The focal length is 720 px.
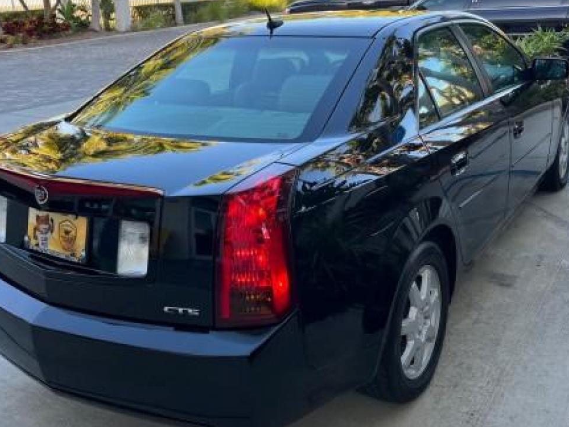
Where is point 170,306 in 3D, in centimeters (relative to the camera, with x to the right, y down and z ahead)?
(-37, 30, 236)

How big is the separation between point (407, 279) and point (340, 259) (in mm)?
458

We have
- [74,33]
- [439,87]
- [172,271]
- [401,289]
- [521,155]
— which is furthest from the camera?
[74,33]

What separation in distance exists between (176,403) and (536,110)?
10.8 feet

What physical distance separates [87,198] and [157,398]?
0.70m

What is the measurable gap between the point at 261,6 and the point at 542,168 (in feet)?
97.4

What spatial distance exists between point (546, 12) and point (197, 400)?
1063 cm

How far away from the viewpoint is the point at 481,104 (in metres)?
3.89

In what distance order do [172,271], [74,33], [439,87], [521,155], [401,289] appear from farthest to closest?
1. [74,33]
2. [521,155]
3. [439,87]
4. [401,289]
5. [172,271]

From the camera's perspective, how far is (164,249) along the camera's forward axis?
2330 mm

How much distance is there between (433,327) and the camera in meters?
3.25

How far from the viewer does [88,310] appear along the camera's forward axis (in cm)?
250

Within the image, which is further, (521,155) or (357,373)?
(521,155)

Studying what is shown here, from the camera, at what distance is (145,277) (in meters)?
2.38

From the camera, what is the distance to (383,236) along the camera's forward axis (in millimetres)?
2715

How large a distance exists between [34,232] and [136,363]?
0.65 metres

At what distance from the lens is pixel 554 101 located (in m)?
5.12

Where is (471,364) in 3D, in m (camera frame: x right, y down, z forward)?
(0.87, 0.70, 3.45)

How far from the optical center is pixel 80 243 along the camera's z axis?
2.48 metres

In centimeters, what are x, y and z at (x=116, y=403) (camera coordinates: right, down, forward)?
(-58, 65, 252)

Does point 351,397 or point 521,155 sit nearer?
point 351,397

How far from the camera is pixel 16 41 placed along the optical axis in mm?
20855
